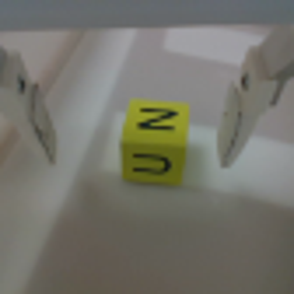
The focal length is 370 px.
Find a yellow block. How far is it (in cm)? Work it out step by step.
Pixel: (155, 138)
Endpoints: (151, 178), (158, 102)
Size in pixels = √((158 - 151)² + (178 - 102)²) = 76 px
True size ≈ 4.5 cm
Depth = focal length × true size / size in pixels = 370 × 4.5 / 76 = 21.9 cm
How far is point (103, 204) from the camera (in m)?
0.209
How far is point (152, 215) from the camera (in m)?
0.207
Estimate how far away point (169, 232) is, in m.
0.201
